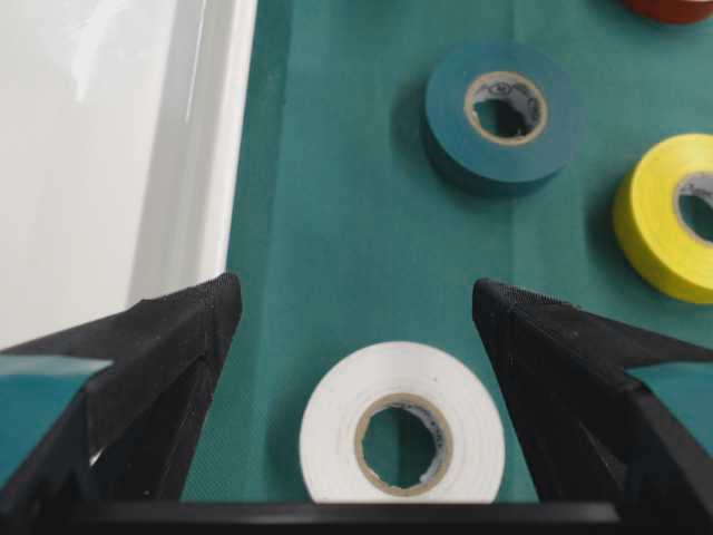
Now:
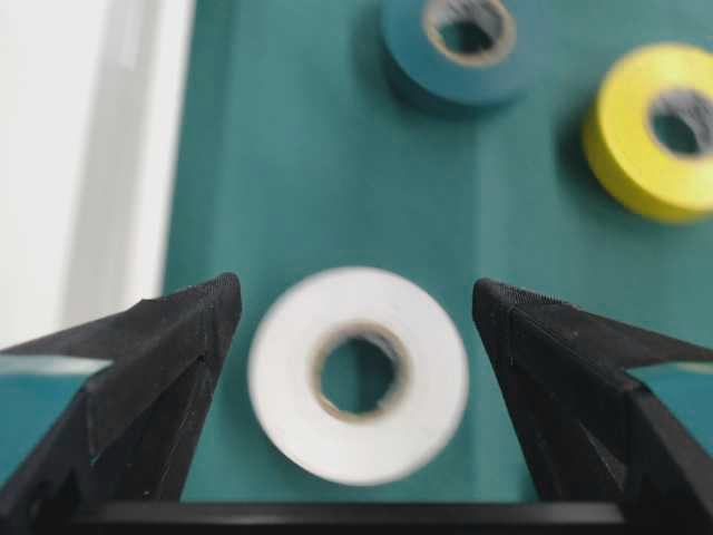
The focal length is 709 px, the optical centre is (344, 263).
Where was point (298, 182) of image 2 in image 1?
[342, 254]
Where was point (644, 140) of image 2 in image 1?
[672, 223]
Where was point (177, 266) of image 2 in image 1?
hidden
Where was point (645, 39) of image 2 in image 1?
[672, 124]
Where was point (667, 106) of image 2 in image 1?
[695, 190]
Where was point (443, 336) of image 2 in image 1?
[483, 409]
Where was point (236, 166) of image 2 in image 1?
[284, 238]
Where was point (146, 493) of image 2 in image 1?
on the gripper
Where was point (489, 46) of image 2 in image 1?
[524, 127]
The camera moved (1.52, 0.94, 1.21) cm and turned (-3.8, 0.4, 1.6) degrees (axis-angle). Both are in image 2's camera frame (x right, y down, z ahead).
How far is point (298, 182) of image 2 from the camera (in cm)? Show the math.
Match in image 1: (342, 254)
Lens distortion: small
With the camera's turn undone = (342, 254) rotated by (3.8, -0.4, -1.6) degrees = (336, 207)
Shift in x = 336 - 298 = 38 px
Pixels from centre = 336 - 344 = -8 px
Depth = (focal length * move right - pixels from centre * move ahead) / shift = (709 * 1.52 - (-8) * 1.21) / 38 = (1077.68 - (-9.68)) / 38 = 1087.36 / 38 = 28.6 cm
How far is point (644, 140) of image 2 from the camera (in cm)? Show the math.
Match in image 1: (672, 223)
Lens distortion: small
With the camera's turn undone = (672, 223) rotated by (3.8, -0.4, -1.6) degrees = (666, 167)
Shift in y = 167 - 140 = 27 px
Pixels from centre = 167 - 263 = -96 px
Depth = (focal length * move down - pixels from centre * move ahead) / shift = (709 * 0.94 - (-96) * 1.21) / 27 = (666.46 - (-116.16)) / 27 = 782.62 / 27 = 29.0 cm
